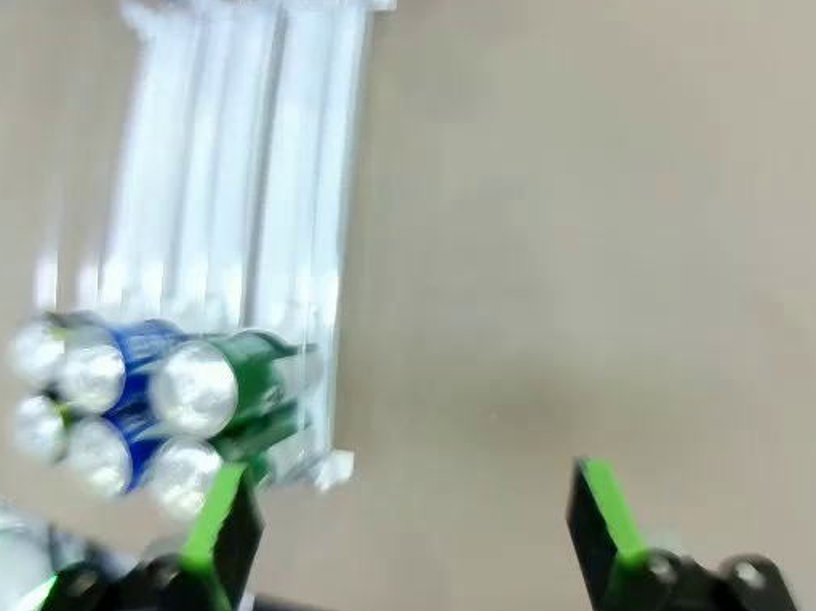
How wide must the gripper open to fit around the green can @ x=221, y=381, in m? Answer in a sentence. The span of the green can @ x=221, y=381 from edge to edge is 0.048 m.
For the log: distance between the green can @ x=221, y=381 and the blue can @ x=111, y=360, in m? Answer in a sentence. The vector from the green can @ x=221, y=381 to the blue can @ x=111, y=360 has a length of 0.078 m.
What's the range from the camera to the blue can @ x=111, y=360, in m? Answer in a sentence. The blue can @ x=111, y=360 appears at a camera distance of 0.301 m.
